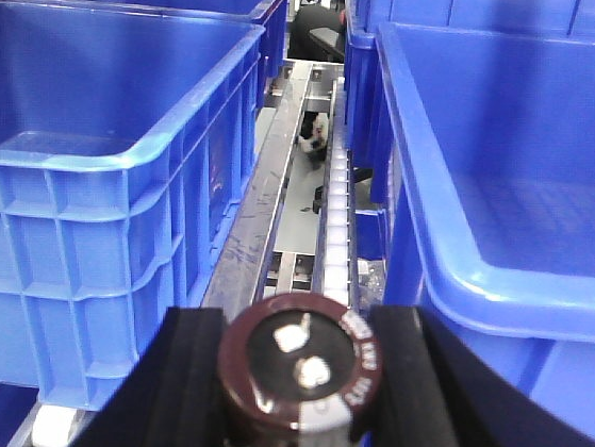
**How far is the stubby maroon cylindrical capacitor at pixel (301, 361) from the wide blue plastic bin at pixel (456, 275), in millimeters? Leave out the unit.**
110

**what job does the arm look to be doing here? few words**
picking or placing a dark brown round item

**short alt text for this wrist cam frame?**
Blue bins either side of a roller track

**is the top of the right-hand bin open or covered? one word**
open

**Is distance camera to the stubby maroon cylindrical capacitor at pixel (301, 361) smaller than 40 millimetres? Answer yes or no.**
No

